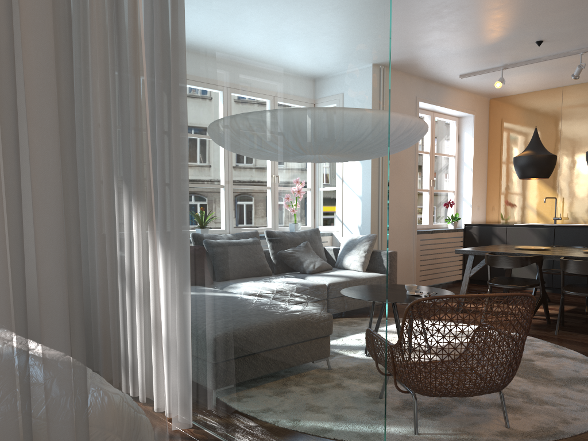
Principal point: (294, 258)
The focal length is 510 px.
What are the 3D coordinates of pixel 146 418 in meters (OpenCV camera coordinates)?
(-0.33, 0.36, 1.13)

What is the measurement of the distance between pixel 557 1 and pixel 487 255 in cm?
220

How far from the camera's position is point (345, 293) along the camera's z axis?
1788 millimetres

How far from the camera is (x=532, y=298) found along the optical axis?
240 centimetres

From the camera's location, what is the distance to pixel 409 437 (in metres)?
2.42

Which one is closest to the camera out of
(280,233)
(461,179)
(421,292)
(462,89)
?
(280,233)

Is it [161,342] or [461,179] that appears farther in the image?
[461,179]

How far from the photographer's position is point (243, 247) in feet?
7.27

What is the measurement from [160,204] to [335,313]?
1139mm

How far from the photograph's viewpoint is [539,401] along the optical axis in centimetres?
290

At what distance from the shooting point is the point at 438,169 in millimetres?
52743

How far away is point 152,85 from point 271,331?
1.35m

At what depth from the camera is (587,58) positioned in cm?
575

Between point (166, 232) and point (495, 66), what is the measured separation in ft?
16.9

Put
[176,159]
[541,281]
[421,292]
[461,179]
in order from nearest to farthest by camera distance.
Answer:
[176,159] → [421,292] → [541,281] → [461,179]

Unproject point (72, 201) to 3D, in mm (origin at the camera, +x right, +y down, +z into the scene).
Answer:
(-413, -106, 947)

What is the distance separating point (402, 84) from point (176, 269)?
4911 millimetres

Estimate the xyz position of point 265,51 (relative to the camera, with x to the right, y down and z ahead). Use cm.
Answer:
(-12, -82, 202)

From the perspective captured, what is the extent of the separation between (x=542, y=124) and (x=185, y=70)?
6.48 metres

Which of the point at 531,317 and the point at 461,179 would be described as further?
the point at 461,179

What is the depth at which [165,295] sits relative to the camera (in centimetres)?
252

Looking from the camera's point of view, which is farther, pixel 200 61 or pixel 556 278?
pixel 556 278

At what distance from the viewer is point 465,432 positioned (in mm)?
2484
